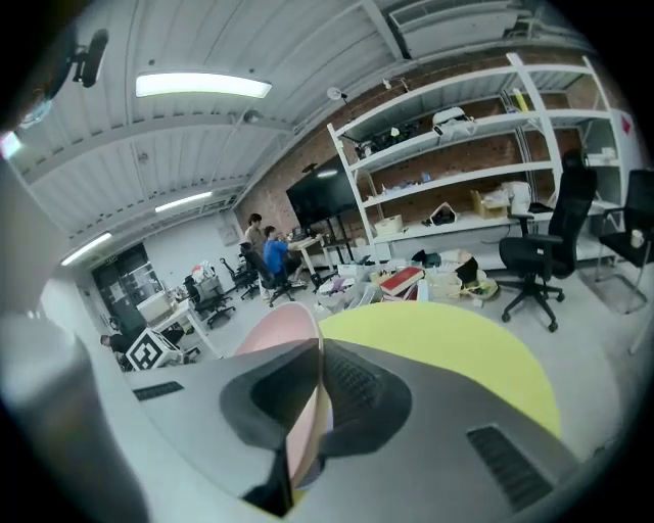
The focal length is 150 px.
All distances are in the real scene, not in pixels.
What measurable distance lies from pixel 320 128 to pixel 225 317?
12.539ft

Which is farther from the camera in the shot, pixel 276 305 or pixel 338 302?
pixel 276 305

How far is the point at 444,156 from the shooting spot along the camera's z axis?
128.3cm

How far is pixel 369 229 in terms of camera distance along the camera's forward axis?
5.413ft

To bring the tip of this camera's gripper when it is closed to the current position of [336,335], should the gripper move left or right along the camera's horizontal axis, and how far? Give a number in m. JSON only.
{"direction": "right", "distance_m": 0.042}

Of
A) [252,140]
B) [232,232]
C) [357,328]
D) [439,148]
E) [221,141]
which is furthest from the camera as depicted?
[232,232]

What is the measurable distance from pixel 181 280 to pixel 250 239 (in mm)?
3169

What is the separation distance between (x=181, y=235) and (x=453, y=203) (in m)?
6.180

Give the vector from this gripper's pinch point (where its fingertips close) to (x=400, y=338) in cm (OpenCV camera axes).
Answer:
(17.5, 10.9, 19.4)

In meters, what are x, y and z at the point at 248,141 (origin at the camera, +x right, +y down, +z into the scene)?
(-1.322, -2.192, 2.156)

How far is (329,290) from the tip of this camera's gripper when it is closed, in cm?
125.8

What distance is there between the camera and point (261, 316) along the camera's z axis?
90.24 inches

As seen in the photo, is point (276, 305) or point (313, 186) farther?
point (276, 305)

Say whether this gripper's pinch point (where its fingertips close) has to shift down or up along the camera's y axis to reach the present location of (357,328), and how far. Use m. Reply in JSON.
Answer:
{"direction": "down", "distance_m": 0.115}

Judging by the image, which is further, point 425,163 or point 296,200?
point 296,200

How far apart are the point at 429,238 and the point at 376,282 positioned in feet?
3.612

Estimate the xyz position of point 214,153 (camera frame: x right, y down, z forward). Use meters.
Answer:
(-1.872, -1.907, 1.979)

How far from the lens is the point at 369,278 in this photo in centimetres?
166.0

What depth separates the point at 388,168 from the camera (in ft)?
5.659

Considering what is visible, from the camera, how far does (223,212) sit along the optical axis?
14.957 ft

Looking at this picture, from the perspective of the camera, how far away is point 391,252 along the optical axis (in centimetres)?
214.5

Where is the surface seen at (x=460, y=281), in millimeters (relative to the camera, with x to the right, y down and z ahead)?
(1226, 150, 1113)

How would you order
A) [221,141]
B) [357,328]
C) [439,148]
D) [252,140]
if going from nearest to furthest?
1. [357,328]
2. [439,148]
3. [221,141]
4. [252,140]

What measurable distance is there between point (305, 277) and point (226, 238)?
11.191ft

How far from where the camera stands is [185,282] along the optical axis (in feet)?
10.863

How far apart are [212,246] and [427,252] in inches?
216.84

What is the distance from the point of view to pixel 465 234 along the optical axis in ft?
4.801
